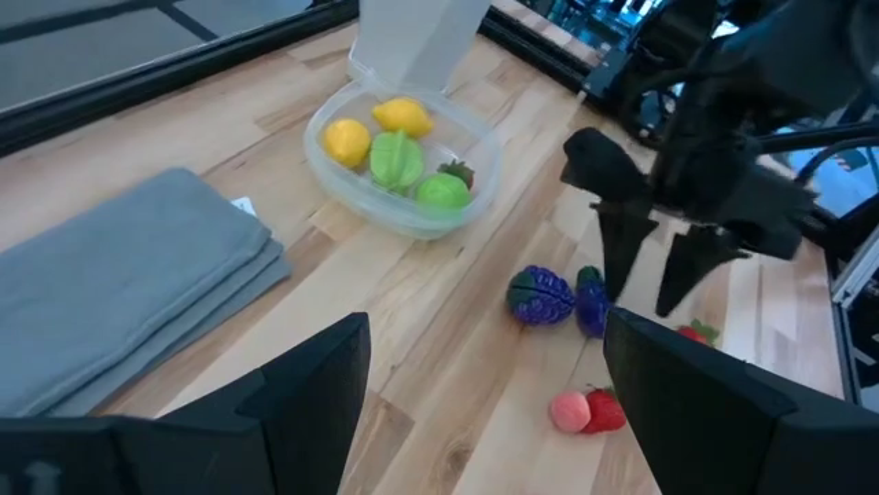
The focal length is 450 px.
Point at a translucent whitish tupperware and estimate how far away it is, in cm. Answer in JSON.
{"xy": [462, 139], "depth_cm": 51.6}
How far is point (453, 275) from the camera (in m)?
0.396
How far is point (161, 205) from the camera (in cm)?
33.0
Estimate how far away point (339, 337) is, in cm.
8.9
